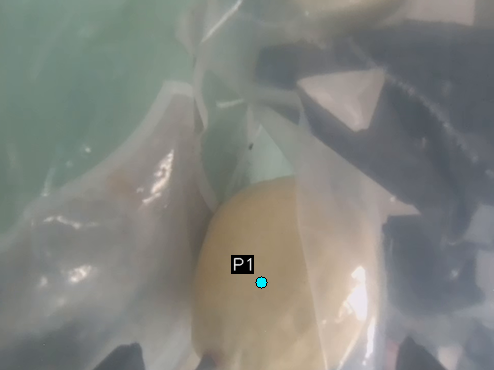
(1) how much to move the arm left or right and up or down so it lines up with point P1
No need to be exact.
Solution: left 3 mm and up 7 mm
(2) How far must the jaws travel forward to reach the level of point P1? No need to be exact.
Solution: 18 mm
